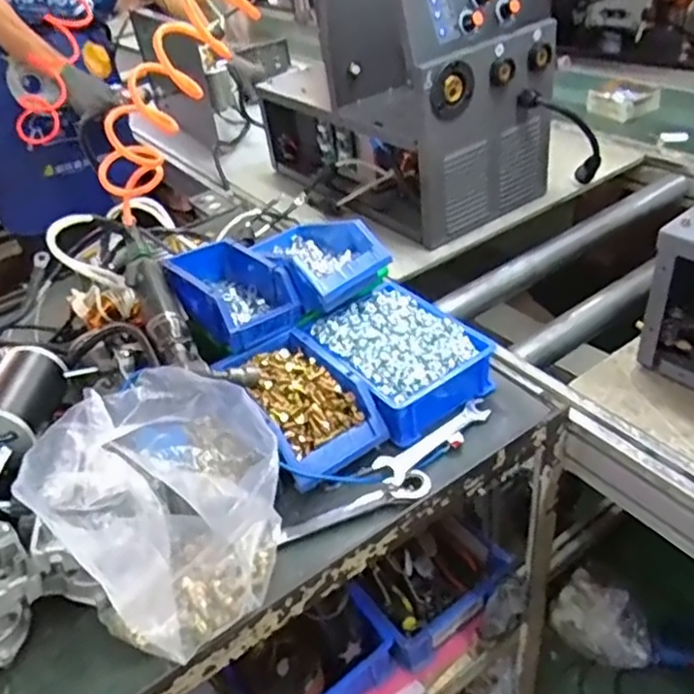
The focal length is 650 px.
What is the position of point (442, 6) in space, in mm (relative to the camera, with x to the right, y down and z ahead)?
(131, -468, 899)

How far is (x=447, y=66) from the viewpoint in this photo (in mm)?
900

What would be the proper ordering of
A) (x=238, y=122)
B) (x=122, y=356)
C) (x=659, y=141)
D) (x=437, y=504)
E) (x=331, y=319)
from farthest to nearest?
(x=238, y=122), (x=659, y=141), (x=331, y=319), (x=122, y=356), (x=437, y=504)

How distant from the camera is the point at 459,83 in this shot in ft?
3.038

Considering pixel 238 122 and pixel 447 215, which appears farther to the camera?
pixel 238 122

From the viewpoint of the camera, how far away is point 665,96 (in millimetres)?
1394

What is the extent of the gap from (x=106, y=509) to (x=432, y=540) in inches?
24.49

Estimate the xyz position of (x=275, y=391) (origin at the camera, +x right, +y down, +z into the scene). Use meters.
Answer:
(-0.076, 0.047, 0.701)

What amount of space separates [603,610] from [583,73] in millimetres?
1240

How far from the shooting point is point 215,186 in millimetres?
1408

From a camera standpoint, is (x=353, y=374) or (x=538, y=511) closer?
(x=353, y=374)

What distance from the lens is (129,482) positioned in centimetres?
56.2

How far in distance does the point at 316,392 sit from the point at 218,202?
769 mm

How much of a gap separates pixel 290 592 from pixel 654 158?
105.7cm

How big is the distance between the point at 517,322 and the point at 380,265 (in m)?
0.554

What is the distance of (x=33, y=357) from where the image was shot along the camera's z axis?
71.4 centimetres

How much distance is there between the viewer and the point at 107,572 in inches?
19.92

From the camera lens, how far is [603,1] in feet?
5.852

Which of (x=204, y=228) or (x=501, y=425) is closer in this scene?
(x=501, y=425)

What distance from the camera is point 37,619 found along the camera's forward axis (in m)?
0.582

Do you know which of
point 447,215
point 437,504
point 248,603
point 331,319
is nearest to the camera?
point 248,603

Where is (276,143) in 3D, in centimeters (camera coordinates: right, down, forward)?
(-14.9, -43.0, 138.4)

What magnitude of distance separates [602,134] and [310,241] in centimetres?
79.8
